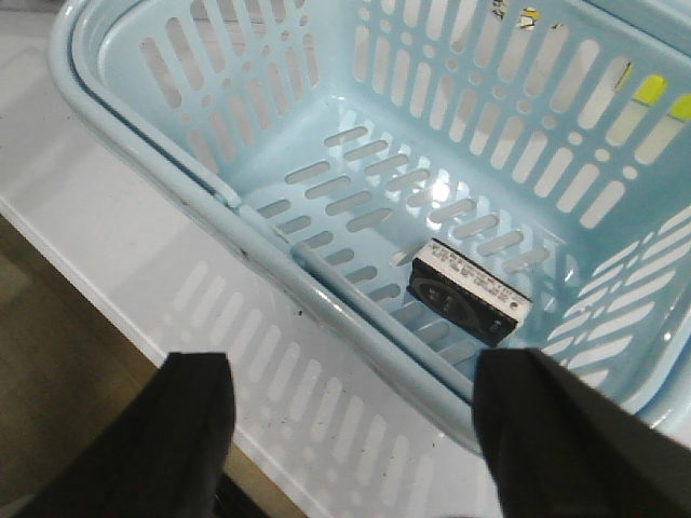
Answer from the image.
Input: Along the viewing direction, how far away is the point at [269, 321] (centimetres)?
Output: Approx. 38.7 cm
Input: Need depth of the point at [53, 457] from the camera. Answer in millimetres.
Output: Approx. 1092 mm
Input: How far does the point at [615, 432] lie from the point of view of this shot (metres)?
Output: Approx. 0.079 m
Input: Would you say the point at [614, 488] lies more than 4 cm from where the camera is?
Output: Yes
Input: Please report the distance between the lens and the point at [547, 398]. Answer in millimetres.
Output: Approx. 94 mm
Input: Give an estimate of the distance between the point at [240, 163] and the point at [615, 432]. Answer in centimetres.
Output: Approx. 36.7 cm
